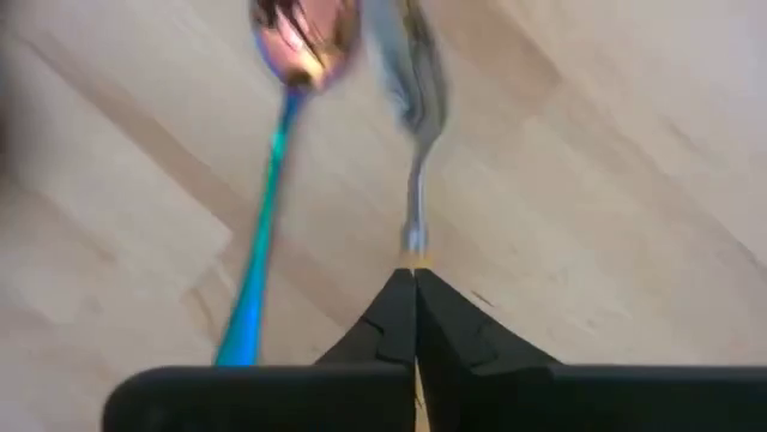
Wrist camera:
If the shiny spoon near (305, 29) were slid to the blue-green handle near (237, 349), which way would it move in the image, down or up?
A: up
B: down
B

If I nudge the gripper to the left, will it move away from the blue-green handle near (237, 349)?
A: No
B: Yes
A

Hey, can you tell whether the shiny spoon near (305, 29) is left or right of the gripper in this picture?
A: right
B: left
B

